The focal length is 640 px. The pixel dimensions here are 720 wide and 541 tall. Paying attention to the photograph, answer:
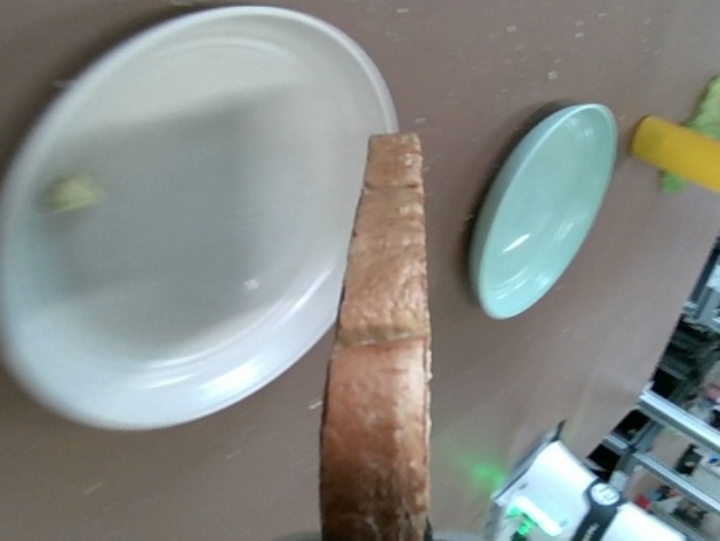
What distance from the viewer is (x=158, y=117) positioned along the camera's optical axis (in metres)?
0.264

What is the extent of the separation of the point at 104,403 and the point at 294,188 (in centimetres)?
13.7

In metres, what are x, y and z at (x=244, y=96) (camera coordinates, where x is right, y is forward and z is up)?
(-0.051, 0.291, 0.078)

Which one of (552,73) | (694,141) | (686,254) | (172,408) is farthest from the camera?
(686,254)

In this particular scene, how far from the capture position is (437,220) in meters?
0.468

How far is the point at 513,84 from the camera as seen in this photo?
17.95 inches

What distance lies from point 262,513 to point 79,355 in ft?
0.804

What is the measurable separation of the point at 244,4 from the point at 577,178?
415 millimetres

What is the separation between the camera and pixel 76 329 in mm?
279

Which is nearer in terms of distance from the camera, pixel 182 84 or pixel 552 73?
pixel 182 84

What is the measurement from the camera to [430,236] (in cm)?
47.0

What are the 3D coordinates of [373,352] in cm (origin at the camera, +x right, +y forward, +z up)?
(0.3, 12.5, -1.6)

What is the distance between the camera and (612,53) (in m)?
0.552

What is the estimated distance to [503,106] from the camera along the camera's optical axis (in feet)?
1.513

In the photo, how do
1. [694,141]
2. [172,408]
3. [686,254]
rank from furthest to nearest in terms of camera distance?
[686,254] > [694,141] > [172,408]

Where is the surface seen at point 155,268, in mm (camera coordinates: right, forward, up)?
(-91, 298, 1)

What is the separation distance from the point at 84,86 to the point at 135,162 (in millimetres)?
39

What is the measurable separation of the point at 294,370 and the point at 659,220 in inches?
29.13

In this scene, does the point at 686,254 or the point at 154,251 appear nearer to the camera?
the point at 154,251

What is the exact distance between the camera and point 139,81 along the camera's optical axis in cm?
24.8

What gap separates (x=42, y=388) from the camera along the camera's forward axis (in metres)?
0.268

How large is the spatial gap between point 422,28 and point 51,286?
0.233 meters

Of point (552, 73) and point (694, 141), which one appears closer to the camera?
point (552, 73)
